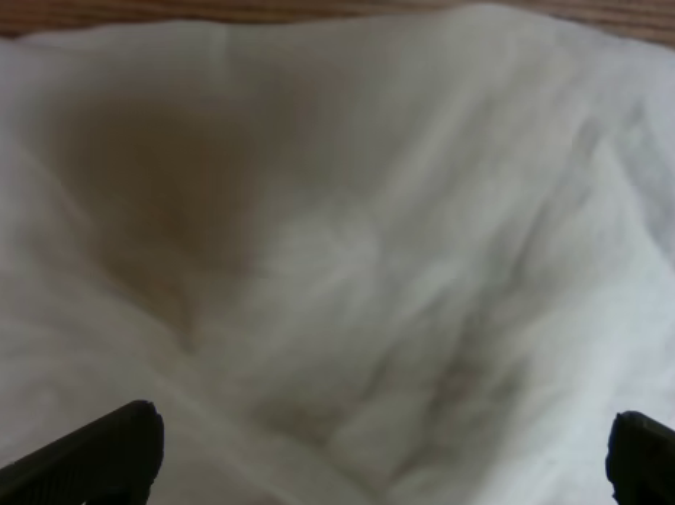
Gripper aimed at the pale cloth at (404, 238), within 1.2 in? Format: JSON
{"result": true}
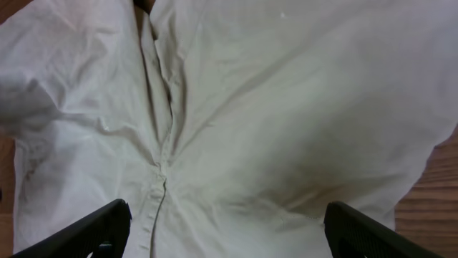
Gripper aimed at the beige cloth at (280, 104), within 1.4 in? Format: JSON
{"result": false}
